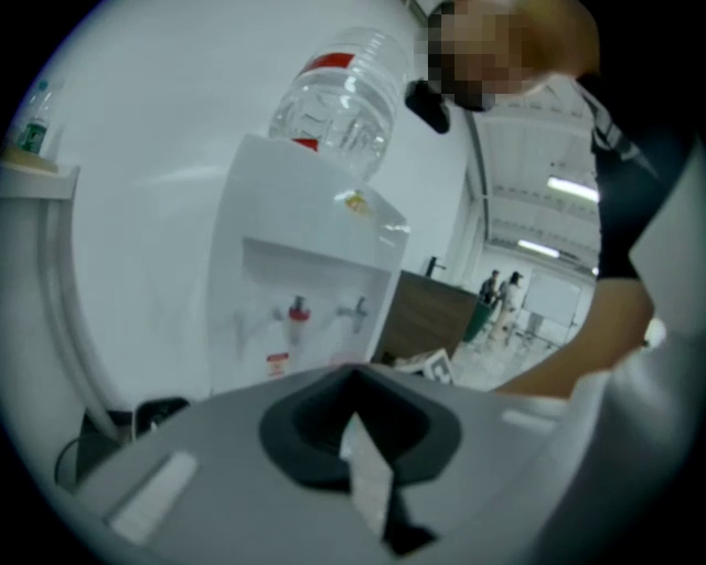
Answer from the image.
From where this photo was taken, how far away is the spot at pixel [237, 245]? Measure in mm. It's about 129 millimeters away.
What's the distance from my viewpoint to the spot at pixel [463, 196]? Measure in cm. Around 219.5 centimeters.
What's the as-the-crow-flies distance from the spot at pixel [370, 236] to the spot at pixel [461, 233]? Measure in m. Roughly 3.112 meters in a straight line.
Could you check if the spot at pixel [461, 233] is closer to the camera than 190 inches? Yes.
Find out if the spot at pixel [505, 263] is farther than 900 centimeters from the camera No.
